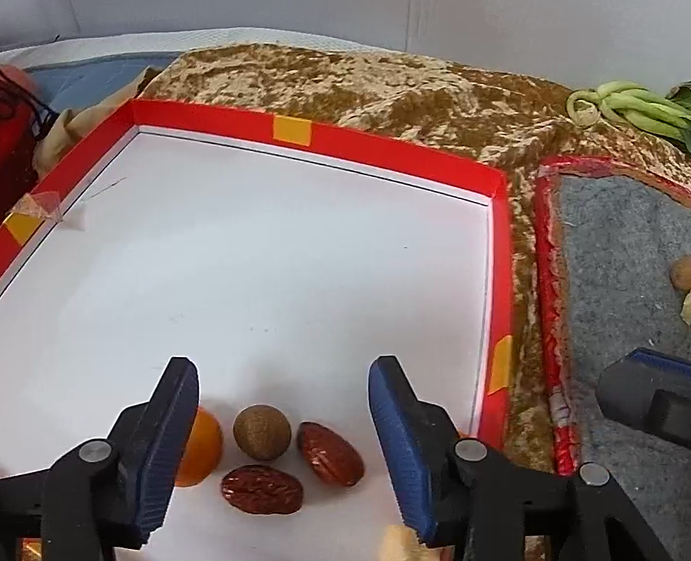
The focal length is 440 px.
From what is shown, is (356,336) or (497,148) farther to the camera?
(497,148)

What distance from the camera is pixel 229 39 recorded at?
35.8cm

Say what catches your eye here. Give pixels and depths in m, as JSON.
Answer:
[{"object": "gold cloth", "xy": [375, 88], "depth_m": 0.323}, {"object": "round brown fruit", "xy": [260, 432], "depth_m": 0.151}, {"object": "red-rimmed white tray", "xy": [500, 243], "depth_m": 0.226}, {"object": "grey mat", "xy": [629, 243], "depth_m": 0.249}]

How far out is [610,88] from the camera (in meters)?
0.333

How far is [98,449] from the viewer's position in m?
0.072

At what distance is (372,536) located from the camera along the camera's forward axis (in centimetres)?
14.9

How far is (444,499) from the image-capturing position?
0.232ft

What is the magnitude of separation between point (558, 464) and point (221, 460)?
5.75 inches

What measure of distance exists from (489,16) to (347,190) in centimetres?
24.2

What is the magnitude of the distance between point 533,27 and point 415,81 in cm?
14.0

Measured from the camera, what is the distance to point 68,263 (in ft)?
0.678

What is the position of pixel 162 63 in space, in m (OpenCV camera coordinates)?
(-0.162, -0.198, 0.334)

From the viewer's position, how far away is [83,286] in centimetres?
20.0

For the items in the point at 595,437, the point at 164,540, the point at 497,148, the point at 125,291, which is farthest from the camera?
the point at 497,148

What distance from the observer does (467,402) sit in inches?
7.38

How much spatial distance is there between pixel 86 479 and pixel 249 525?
101 mm

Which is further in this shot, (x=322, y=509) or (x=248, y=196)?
(x=248, y=196)

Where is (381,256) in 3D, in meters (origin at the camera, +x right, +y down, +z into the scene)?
(0.019, -0.013, 0.232)
